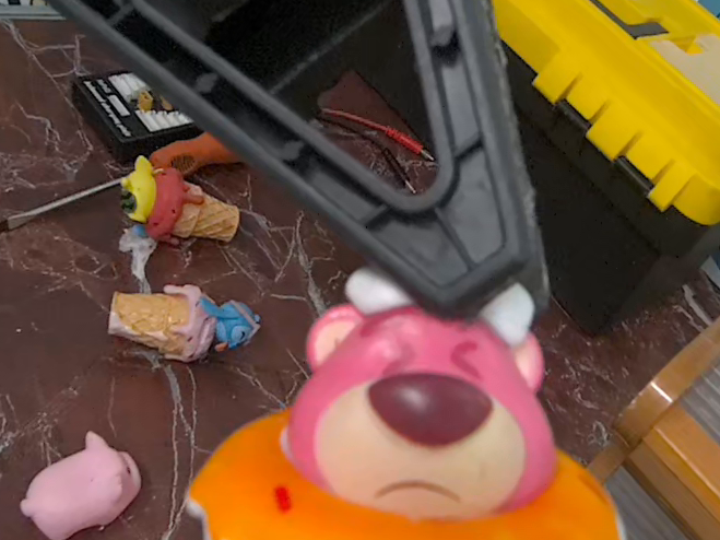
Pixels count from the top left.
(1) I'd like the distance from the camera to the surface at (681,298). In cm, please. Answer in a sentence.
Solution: Relative to the camera, the surface at (681,298) sits at a depth of 59.3cm.
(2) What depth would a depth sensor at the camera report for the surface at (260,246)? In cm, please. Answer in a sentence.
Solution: From where the picture was taken, the surface at (260,246) is about 49.2cm away.
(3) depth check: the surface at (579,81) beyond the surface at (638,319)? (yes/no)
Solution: No
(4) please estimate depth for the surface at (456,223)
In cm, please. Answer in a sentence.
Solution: The distance from the camera to the surface at (456,223) is 9.8cm.
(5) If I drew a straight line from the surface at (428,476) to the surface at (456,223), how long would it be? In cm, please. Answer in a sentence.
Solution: Taking depth into account, the surface at (428,476) and the surface at (456,223) are 3.1cm apart.
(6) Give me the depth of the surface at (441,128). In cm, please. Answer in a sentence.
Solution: The depth of the surface at (441,128) is 9.8cm.
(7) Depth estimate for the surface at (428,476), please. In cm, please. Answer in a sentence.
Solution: The scene depth at the surface at (428,476) is 8.5cm.
